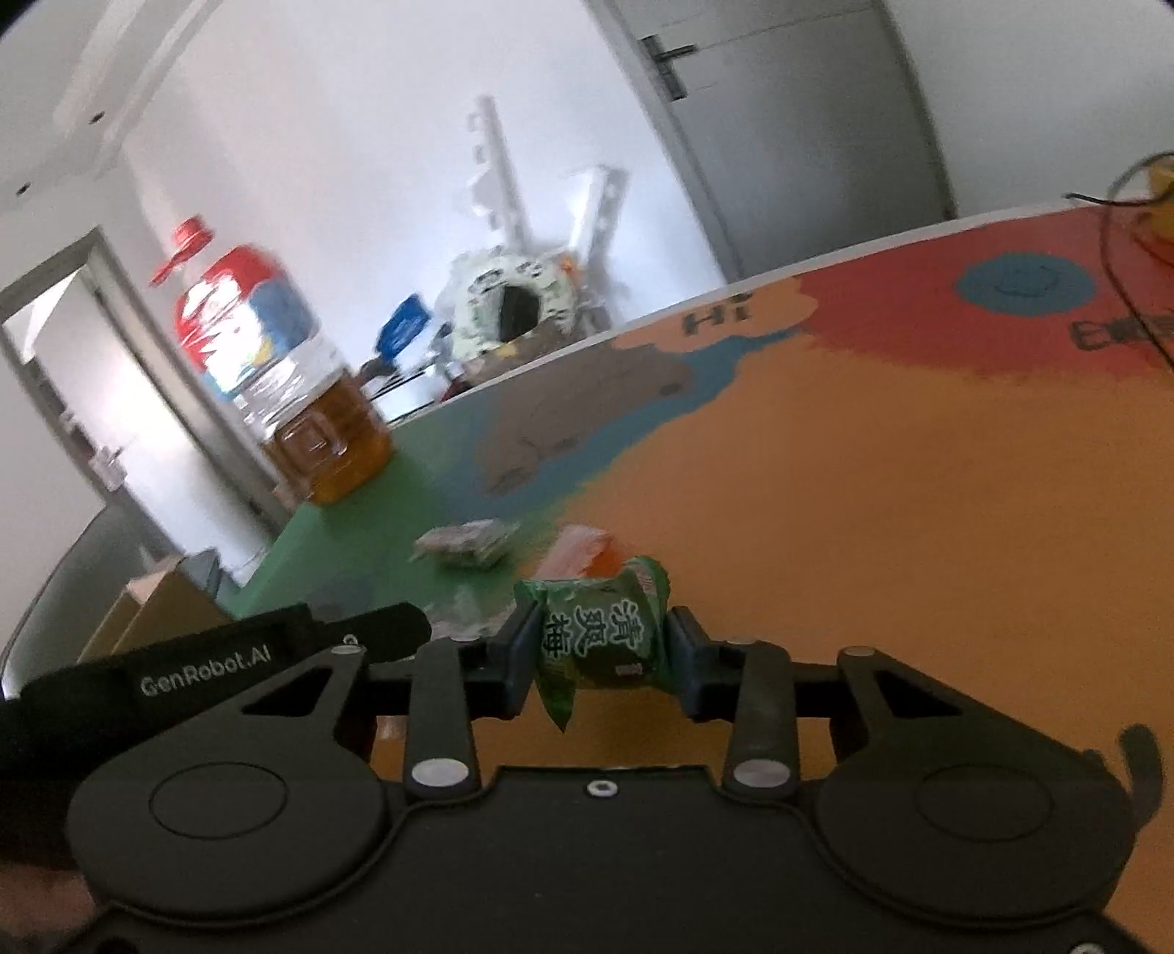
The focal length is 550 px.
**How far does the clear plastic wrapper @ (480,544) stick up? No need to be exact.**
Its top is 2 cm up.

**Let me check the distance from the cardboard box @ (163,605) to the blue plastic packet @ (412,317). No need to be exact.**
I get 192 cm.

